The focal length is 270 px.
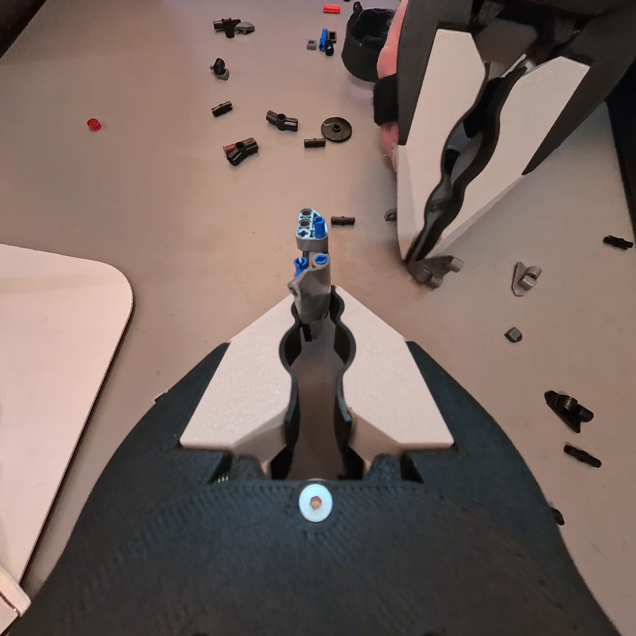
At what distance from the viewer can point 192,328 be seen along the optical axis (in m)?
0.158

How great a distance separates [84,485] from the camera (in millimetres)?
132

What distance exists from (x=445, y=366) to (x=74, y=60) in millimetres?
367

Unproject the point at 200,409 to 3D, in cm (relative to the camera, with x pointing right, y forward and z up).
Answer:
(-3.1, 7.1, -2.4)

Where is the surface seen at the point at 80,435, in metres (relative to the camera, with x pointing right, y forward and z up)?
(-0.123, 0.139, -0.061)

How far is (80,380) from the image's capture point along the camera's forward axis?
144mm

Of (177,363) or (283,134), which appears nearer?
(177,363)

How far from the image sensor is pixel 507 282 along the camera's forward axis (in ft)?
0.582

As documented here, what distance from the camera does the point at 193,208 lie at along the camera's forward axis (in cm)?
18.2

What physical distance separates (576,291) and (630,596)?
162 mm

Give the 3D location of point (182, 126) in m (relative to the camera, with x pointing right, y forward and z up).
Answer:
(-0.103, 0.203, 0.146)

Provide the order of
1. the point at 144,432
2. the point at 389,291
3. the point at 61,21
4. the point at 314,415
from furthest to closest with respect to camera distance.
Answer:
1. the point at 61,21
2. the point at 389,291
3. the point at 314,415
4. the point at 144,432

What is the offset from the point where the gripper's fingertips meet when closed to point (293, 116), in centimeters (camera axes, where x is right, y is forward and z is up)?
(-1.9, 6.0, 14.4)

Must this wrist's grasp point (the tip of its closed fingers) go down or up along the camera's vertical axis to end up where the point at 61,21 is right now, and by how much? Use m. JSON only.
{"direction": "up", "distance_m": 0.239}

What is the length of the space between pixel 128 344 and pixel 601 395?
27.9 cm

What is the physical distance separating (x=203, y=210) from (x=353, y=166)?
114mm

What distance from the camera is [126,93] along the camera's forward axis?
0.209 metres

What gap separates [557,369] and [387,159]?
18.2 centimetres

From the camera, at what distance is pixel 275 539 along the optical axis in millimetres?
45

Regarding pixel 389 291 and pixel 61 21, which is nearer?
pixel 389 291

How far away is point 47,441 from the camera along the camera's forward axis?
0.440 feet

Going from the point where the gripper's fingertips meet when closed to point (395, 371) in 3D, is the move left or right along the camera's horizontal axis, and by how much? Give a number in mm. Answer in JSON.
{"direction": "right", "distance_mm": 24}

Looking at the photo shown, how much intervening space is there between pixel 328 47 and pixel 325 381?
0.917ft

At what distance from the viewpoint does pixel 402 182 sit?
14.2cm

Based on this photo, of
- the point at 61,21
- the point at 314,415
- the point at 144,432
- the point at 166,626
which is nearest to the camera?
the point at 166,626

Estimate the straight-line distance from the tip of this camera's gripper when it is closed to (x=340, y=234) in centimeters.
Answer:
5.4
